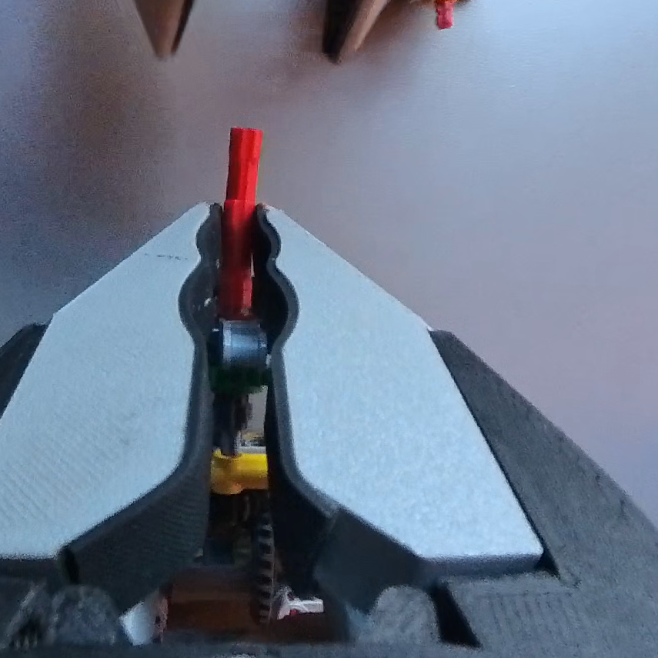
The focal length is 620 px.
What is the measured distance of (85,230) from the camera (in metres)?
0.157

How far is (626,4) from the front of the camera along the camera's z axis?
0.225 m

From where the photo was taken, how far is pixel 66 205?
0.155 m

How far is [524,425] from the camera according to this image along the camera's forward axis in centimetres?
8.6

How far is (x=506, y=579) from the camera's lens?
0.226 feet

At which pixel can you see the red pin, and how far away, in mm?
(243, 171), 136 mm

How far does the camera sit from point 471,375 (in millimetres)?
92

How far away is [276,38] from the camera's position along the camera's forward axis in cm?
17.7

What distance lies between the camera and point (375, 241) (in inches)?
7.43

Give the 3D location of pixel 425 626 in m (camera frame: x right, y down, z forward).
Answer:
(0.008, 0.027, 0.063)
